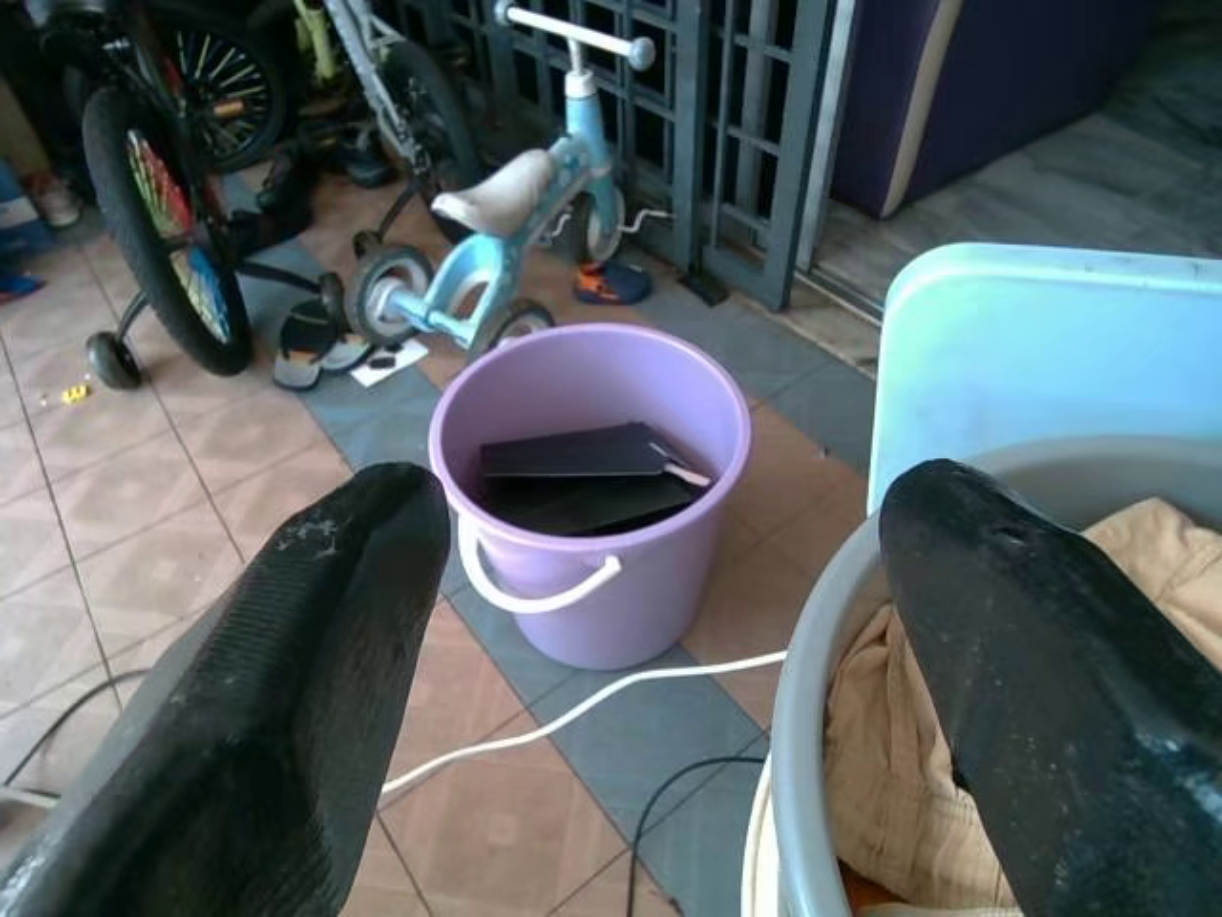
Estimate the distance from the camera to the bucket seen at 600,602. Give it in inches.
The camera is 29.6 inches from the bucket seen at 600,602.
I'm wondering whether the bucket seen at 600,602 is less wide than 7 inches. Answer yes or no.
No.
